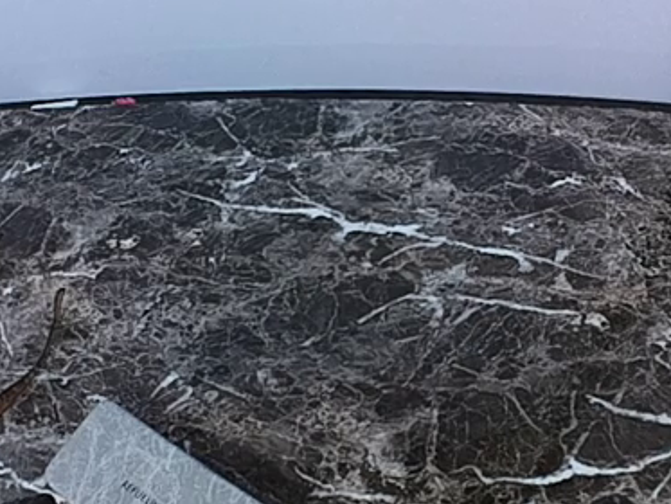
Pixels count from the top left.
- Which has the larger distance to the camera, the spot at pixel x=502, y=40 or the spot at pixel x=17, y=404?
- the spot at pixel x=502, y=40
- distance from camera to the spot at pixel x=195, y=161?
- 51.2 cm
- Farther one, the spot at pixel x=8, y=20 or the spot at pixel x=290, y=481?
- the spot at pixel x=8, y=20
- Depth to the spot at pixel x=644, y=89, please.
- 51.9 cm
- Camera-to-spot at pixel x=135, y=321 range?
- 42.0 cm
